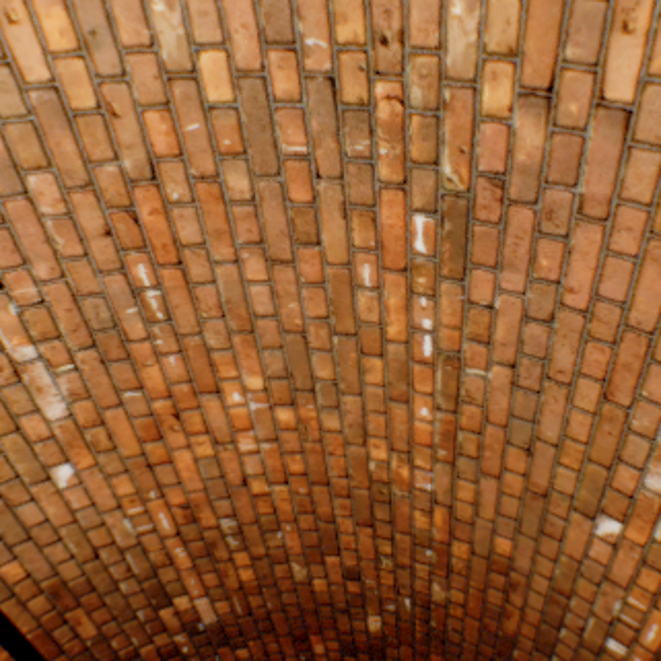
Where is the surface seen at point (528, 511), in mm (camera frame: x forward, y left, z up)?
(2601, -797, -720)

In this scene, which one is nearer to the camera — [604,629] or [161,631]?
[604,629]

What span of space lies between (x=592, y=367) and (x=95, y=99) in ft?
5.30

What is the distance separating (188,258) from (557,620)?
2305 mm

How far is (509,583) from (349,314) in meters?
1.64

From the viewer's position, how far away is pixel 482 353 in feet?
7.10

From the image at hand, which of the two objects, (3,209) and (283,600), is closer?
(3,209)

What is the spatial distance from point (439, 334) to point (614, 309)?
590 millimetres

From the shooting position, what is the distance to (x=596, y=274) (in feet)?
5.74

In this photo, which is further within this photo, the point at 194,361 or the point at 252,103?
the point at 194,361

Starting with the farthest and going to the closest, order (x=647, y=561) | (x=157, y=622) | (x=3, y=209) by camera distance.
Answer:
(x=157, y=622) > (x=647, y=561) > (x=3, y=209)

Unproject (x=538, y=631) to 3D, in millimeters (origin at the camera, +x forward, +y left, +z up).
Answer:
(3145, -1008, -1437)

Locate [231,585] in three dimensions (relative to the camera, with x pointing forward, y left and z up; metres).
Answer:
(3.64, 0.51, -1.37)

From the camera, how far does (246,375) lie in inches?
100

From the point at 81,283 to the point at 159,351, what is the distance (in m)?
0.38

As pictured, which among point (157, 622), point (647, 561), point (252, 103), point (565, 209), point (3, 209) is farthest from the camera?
point (157, 622)

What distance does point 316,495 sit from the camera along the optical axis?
3.07 m

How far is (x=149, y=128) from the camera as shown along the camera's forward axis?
187 centimetres

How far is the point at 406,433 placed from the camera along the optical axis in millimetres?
2610

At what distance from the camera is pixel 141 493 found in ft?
9.81

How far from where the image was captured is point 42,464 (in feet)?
8.92

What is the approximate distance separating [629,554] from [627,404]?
0.75 metres

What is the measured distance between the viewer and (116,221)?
81.7 inches
